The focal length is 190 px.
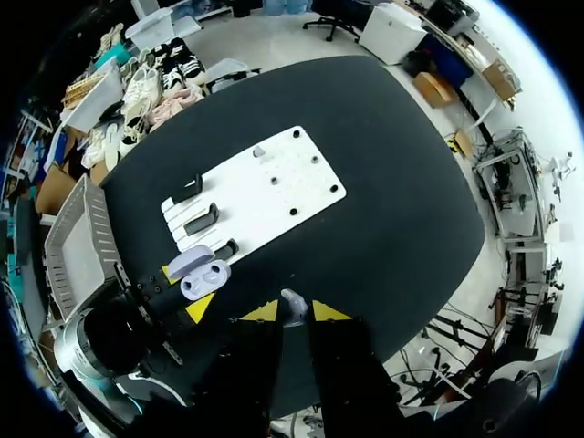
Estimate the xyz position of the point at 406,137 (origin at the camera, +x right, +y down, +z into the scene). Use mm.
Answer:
(258, -214, 359)

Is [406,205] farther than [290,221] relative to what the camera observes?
Yes

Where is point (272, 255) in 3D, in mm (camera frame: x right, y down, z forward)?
(-38, 42, 308)

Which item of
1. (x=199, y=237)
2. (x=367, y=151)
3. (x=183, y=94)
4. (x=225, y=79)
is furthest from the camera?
(x=225, y=79)

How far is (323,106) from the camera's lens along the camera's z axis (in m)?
0.34

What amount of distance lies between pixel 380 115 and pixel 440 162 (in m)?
0.20

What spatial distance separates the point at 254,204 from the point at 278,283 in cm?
13.4

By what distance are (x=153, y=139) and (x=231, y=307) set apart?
0.39 metres

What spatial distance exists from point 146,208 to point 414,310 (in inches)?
23.18

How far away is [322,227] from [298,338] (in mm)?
202

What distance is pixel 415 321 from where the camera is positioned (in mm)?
330

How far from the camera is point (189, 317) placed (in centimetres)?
15.0

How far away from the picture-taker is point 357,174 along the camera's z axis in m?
0.34

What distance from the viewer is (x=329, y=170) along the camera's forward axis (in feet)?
1.06

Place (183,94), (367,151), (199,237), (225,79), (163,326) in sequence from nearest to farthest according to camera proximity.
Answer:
(163,326)
(199,237)
(367,151)
(183,94)
(225,79)

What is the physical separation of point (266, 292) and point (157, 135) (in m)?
0.40

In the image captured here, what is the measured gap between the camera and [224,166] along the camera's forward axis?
30.4 centimetres

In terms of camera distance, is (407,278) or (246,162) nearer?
(246,162)

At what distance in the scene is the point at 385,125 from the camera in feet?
1.16

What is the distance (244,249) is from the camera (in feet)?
0.98

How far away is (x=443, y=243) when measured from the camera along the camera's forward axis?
35.1cm

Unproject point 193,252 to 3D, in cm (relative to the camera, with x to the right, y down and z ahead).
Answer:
(-8.2, 1.9, 13.9)

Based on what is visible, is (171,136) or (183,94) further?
(183,94)
